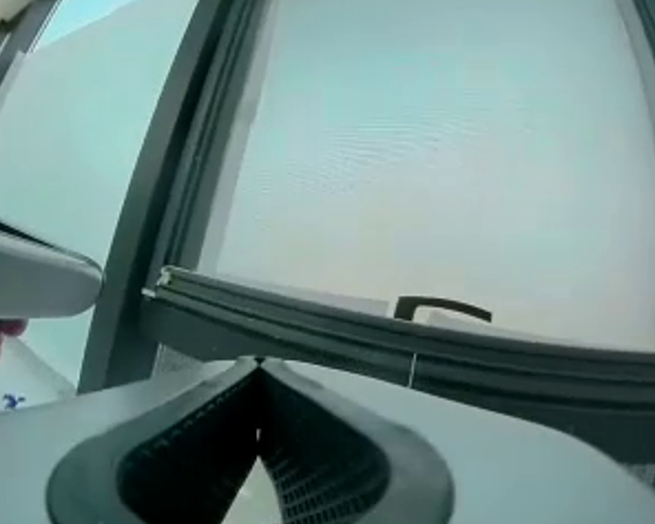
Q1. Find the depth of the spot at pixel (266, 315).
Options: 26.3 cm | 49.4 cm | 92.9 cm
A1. 49.4 cm

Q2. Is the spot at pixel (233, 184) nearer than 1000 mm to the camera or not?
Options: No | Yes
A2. Yes

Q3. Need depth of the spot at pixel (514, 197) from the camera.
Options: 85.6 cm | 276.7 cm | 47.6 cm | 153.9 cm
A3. 47.6 cm

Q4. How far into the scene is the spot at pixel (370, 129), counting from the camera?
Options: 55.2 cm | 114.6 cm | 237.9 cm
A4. 55.2 cm

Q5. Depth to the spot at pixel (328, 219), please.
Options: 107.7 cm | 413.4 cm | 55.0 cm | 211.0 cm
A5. 55.0 cm

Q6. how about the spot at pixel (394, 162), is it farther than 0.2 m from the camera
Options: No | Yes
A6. Yes

